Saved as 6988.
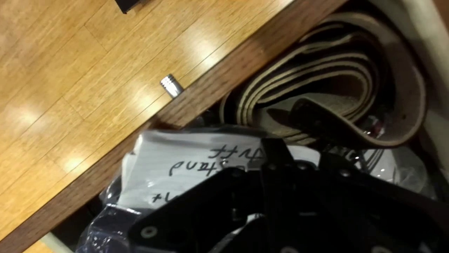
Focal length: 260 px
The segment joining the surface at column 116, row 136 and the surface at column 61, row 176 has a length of 0.39 m.
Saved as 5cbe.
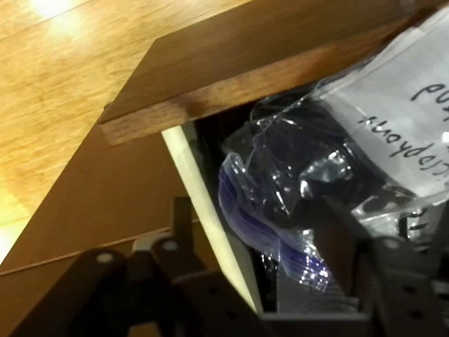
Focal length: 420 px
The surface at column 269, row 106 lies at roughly 0.23 m from the camera.
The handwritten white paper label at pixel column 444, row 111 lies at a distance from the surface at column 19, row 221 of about 1.47 m.
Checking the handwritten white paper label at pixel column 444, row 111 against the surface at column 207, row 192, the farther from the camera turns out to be the surface at column 207, row 192.
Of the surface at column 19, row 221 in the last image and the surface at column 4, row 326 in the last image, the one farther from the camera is the surface at column 19, row 221 in the last image.
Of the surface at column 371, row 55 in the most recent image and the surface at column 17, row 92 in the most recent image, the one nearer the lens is the surface at column 371, row 55 in the most recent image.
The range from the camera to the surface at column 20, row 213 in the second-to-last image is 1.41 m.
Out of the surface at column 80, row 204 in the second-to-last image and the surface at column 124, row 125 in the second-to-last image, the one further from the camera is the surface at column 124, row 125 in the second-to-last image.
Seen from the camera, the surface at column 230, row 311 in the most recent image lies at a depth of 0.09 m.
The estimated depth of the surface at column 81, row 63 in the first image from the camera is 1.15 m.
